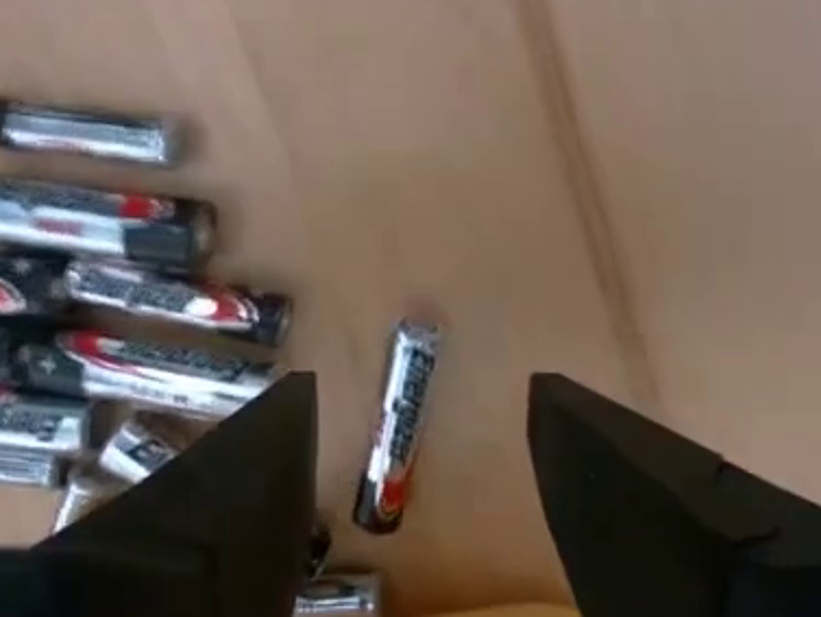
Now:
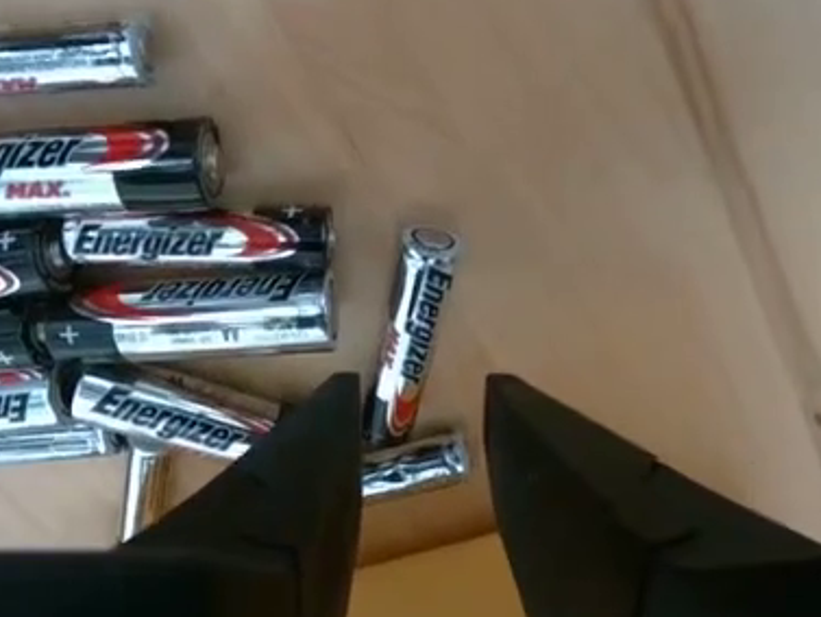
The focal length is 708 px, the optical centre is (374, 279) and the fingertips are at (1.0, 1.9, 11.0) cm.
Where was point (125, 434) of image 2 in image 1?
[69, 468]
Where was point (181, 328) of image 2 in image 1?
[142, 379]
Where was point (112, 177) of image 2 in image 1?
[121, 230]
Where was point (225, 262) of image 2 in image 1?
[193, 323]
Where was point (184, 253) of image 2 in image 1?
[161, 307]
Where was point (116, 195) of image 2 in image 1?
[121, 245]
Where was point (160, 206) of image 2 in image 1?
[152, 261]
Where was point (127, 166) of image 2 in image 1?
[135, 223]
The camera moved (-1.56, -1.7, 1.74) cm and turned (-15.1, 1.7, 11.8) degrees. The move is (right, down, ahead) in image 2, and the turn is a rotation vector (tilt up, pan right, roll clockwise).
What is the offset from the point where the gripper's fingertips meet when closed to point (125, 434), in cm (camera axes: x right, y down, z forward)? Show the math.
Same point in image 1: (69, 468)
Lens distortion: small
With the camera's turn undone = (69, 468) rotated by (15.1, -1.7, -11.8) degrees = (83, 337)
Disparity in y = 337 - 434 = -97 px
Pixels from centre = 337 - 279 = 58 px
Depth = (focal length * move down - pixels from centre * move ahead) / disparity = (708 * (-1.7) - 58 * 1.74) / (-97) = (-1203.6 - 100.92) / (-97) = -1304.52 / (-97) = 13.4 cm
Right of the camera = (x - centre x) * depth / focal length = (125 - 374) * 13.4 / 708 = -4.7 cm
Down from the camera = (y - centre y) * depth / focal length = (434 - 279) * 13.4 / 708 = 2.9 cm
Offset = (right, down, depth) - fingertips = (-4.7, 2.9, 13.4) - (1.0, 1.9, 11.0) = (-5.7, 1.0, 2.4) cm
Would closing now pinch that exact spot? no
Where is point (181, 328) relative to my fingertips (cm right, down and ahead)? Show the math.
Same point in image 1: (142, 379)
Lens distortion: small
With the camera's turn undone = (142, 379) rotated by (15.1, -1.7, -11.8) degrees = (127, 240)
Disparity in y = 240 - 328 = -88 px
Pixels from centre = 240 - 279 = -39 px
Depth = (focal length * move down - pixels from centre * move ahead) / disparity = (708 * (-1.7) - (-39) * 1.74) / (-88) = (-1203.6 - (-67.86)) / (-88) = -1135.74 / (-88) = 12.9 cm
Right of the camera = (x - centre x) * depth / focal length = (181 - 374) * 12.9 / 708 = -3.5 cm
Down from the camera = (y - centre y) * depth / focal length = (328 - 279) * 12.9 / 708 = 0.9 cm
Offset = (right, down, depth) - fingertips = (-3.5, 0.9, 12.9) - (1.0, 1.9, 11.0) = (-4.5, -1.0, 1.9) cm
Would closing now pinch that exact spot? no
